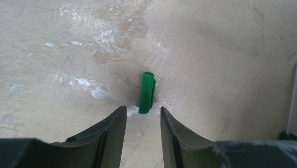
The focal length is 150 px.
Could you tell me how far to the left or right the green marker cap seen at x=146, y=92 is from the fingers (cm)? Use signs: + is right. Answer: 0.4
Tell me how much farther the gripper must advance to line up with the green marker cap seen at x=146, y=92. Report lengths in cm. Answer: 1.3
